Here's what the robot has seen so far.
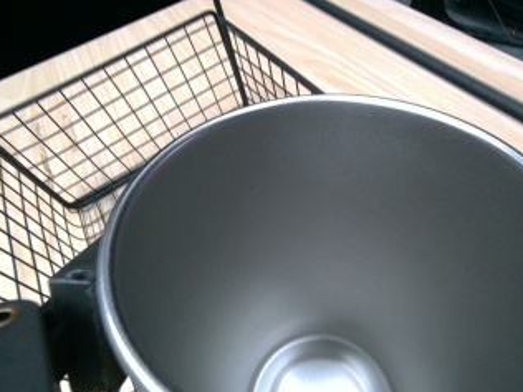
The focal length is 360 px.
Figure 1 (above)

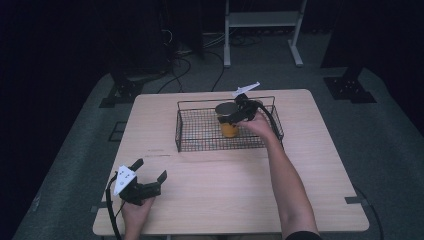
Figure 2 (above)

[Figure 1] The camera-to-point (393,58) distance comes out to 0.279 m.
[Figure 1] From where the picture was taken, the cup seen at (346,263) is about 0.100 m away.
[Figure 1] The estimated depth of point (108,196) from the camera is 0.253 m.
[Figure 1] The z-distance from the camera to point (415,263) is 0.089 m.
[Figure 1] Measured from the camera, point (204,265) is 0.087 m away.
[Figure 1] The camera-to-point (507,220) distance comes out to 0.069 m.
